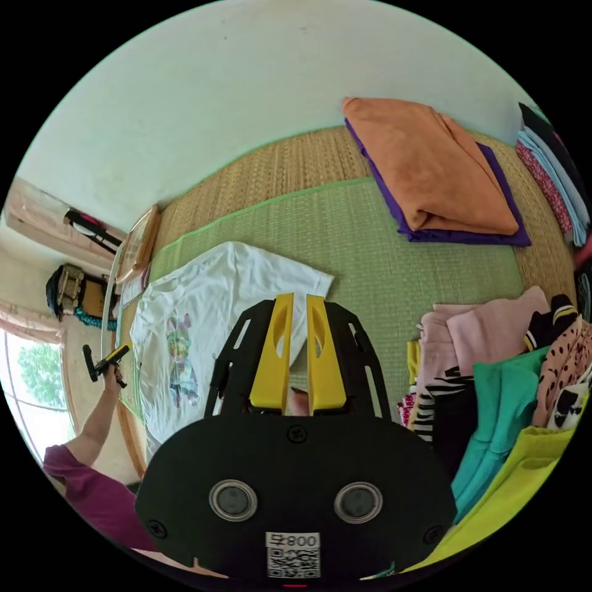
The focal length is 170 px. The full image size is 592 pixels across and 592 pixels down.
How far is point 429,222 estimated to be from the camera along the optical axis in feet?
0.621

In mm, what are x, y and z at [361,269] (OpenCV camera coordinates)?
(98, -47, 258)

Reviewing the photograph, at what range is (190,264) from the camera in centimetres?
41.3

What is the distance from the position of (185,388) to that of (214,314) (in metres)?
0.219

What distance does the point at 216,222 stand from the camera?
405mm

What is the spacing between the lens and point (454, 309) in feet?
0.625

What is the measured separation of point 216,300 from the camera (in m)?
0.352

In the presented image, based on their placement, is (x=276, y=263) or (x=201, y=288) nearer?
(x=276, y=263)

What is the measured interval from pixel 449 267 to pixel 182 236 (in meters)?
0.671

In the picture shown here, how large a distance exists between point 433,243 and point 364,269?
4.99 inches

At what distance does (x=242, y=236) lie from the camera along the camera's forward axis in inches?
14.23

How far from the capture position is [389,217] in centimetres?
25.3

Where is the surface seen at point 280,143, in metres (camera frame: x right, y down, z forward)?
(-0.054, -0.456, 0.383)

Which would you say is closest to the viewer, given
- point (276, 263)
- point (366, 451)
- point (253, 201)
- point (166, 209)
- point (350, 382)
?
point (366, 451)

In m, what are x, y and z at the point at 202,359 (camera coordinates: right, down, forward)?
(-0.216, 0.132, 0.344)

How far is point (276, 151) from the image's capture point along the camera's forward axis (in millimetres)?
380

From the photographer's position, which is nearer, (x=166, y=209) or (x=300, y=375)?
(x=300, y=375)

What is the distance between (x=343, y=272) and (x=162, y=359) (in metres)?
0.541

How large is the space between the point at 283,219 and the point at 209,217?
0.254 metres

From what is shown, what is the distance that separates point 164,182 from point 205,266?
0.491m

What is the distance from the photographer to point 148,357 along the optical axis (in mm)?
434

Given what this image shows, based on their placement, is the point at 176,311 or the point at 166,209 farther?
the point at 166,209

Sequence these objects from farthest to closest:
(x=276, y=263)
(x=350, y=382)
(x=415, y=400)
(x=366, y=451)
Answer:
(x=276, y=263), (x=415, y=400), (x=350, y=382), (x=366, y=451)
